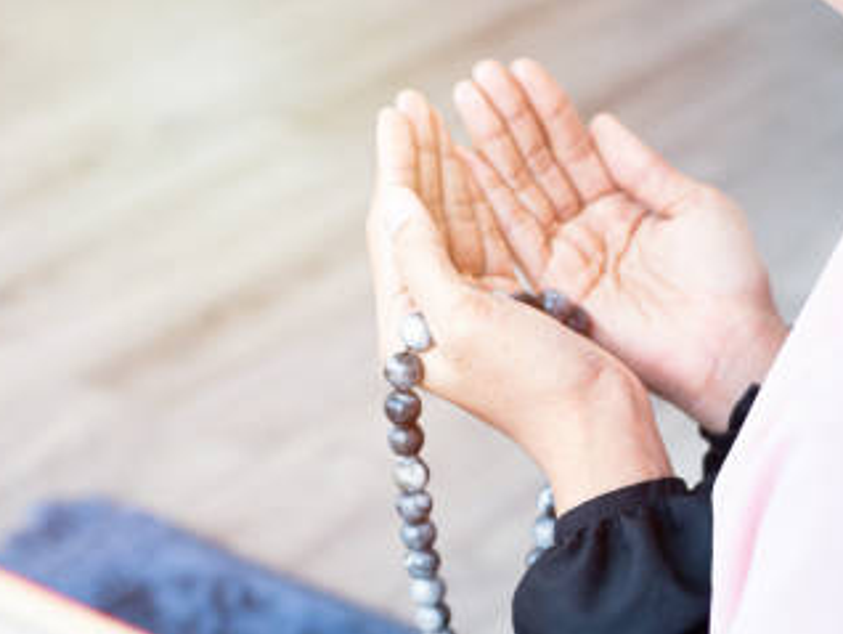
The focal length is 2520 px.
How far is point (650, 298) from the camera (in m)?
1.287
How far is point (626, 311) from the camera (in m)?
1.281
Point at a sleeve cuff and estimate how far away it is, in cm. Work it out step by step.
Location: (616, 505)
Edge pixels: (558, 526), (685, 481)
Span in pixels = √((685 - 558)² + (526 - 481)²) = 135 px
Actual span ≈ 6.0 cm
Depth = focal length · actual span / span in pixels = 2520 · 6.0 / 135 = 112.0 cm
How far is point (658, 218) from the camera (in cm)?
131.2
